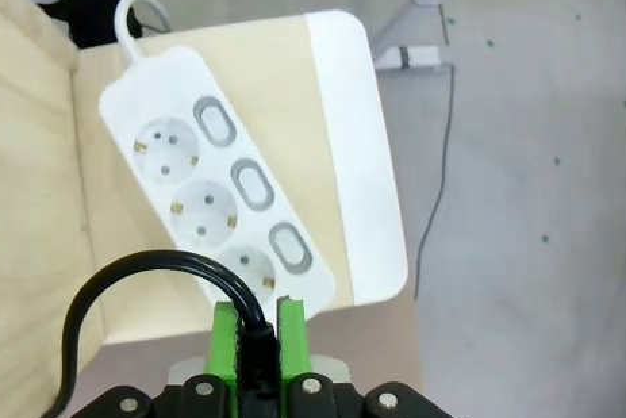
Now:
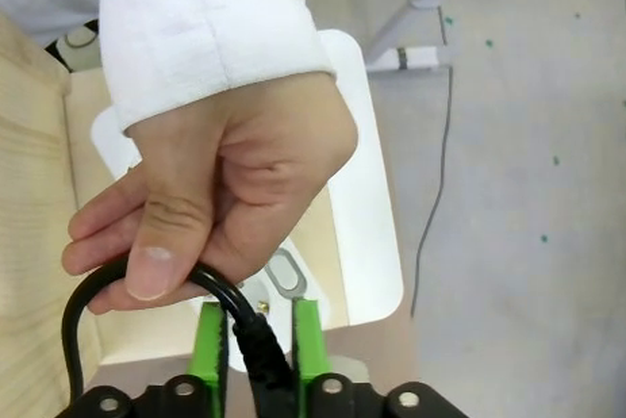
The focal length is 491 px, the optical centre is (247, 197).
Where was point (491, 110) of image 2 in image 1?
[492, 109]
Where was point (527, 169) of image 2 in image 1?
[528, 169]
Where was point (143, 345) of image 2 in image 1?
[147, 322]
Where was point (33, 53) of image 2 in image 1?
[43, 25]
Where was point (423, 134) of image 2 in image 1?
[425, 133]
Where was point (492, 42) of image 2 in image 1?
[494, 42]
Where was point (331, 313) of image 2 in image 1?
[336, 291]
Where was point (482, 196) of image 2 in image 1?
[482, 195]
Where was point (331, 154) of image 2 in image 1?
moved
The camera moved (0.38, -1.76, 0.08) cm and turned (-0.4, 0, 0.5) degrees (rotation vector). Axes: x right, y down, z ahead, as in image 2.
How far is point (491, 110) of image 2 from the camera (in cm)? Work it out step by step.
Match in image 1: (492, 109)
Lens distortion: too large to triangulate
Depth by eye ≈ 134.5 cm
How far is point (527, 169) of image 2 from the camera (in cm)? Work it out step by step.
Match in image 1: (528, 169)
Lens distortion: too large to triangulate
Depth by eye ≈ 134.2 cm
